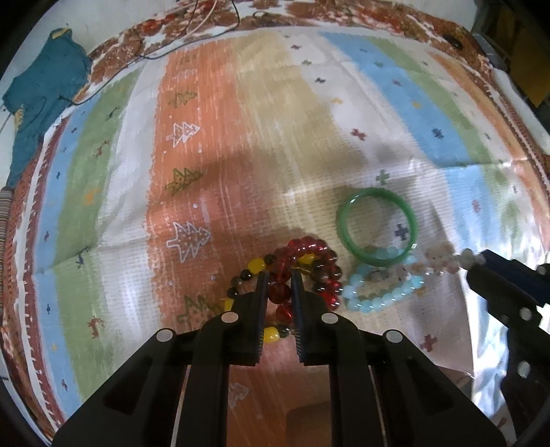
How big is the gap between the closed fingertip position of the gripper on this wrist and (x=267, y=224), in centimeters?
6.2

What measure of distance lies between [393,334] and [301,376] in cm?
11.3

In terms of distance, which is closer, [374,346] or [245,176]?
[374,346]

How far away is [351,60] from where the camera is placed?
264 millimetres

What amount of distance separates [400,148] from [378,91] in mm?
112

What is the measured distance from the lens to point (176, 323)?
14.8 cm

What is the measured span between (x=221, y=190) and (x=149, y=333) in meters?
0.147

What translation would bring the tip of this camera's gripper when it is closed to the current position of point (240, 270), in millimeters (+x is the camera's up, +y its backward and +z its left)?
(0, -38, 31)

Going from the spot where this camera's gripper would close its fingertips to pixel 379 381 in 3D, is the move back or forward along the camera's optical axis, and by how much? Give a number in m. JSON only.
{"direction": "back", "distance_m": 0.077}

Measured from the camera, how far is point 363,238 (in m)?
0.174

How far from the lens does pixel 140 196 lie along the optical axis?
0.186 meters

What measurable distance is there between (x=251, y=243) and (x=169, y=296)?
0.281ft

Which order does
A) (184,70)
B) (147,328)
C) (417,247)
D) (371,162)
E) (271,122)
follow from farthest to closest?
(184,70) → (271,122) → (371,162) → (417,247) → (147,328)

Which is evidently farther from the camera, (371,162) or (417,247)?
(371,162)

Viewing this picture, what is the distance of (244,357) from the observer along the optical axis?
65mm

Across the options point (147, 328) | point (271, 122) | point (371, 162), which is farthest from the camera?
point (271, 122)

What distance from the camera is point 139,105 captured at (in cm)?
23.3

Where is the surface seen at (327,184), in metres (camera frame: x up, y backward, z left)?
(0.038, -0.186, -0.045)

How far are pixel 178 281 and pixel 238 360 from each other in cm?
11.9

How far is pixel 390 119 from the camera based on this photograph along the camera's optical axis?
215 millimetres

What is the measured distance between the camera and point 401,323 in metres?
0.150

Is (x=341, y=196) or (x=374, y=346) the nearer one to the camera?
(x=374, y=346)

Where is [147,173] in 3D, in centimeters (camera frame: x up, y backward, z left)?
(5.8, -19.5, 14.4)

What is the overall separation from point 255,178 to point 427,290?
0.195 m

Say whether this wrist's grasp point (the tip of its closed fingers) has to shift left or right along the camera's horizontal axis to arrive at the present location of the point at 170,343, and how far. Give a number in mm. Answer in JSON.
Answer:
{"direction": "left", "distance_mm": 39}

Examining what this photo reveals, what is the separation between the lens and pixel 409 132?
0.210m

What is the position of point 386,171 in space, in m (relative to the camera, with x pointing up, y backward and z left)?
(0.056, -0.188, -0.109)
